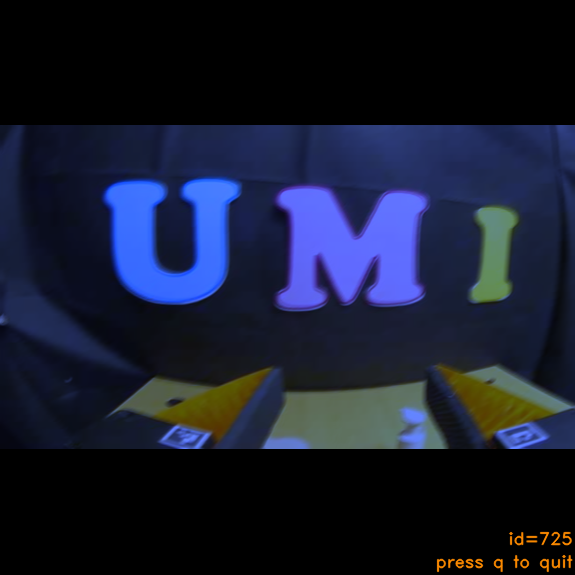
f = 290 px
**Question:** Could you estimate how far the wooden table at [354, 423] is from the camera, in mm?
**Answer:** 645mm

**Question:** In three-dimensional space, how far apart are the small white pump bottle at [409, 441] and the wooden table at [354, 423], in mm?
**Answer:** 277mm

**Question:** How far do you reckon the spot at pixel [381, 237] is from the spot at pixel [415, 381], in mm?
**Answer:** 499mm

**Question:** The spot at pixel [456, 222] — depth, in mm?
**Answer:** 624mm

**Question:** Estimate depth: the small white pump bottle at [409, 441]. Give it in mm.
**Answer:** 387mm

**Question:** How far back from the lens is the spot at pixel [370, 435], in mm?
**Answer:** 588mm

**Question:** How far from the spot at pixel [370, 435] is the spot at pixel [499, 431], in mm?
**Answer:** 641mm

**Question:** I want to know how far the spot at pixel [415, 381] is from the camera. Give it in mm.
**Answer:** 765mm

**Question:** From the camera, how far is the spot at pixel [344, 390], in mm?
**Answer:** 793mm

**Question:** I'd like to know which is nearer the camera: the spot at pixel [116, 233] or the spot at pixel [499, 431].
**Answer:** the spot at pixel [499, 431]

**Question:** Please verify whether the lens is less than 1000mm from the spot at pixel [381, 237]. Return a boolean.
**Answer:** true

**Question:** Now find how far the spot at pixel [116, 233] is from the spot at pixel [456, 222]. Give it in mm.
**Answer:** 856mm

